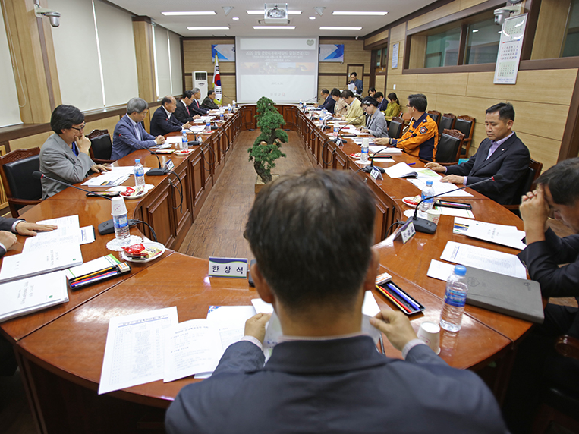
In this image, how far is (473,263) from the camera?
150cm

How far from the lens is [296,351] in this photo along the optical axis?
555 mm

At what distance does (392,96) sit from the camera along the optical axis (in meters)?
6.55

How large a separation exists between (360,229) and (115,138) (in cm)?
387

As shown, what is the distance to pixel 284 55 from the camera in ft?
38.6

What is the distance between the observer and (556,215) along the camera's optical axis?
1528mm

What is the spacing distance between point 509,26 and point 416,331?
5.01 meters

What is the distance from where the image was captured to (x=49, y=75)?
15.0 ft

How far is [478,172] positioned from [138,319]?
8.78 ft

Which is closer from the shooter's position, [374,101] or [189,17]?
[374,101]

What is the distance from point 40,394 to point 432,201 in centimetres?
199

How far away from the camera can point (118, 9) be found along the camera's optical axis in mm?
7340

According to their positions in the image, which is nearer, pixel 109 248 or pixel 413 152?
pixel 109 248

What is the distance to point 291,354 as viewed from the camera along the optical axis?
555 millimetres

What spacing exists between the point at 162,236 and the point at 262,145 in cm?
190

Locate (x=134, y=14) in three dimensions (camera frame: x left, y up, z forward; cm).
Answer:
(344, 448, 796)

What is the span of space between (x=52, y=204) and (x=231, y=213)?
6.95 feet

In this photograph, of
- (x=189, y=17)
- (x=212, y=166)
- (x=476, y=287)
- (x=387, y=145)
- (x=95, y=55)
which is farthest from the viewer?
(x=189, y=17)

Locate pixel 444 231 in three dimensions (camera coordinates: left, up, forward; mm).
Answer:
(-741, -71, 1827)

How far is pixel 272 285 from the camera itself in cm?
60

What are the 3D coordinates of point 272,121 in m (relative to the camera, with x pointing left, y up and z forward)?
(0.22, 1.21, 4.65)

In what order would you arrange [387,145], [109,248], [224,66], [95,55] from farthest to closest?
[224,66], [95,55], [387,145], [109,248]

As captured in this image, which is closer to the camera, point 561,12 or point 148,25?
point 561,12
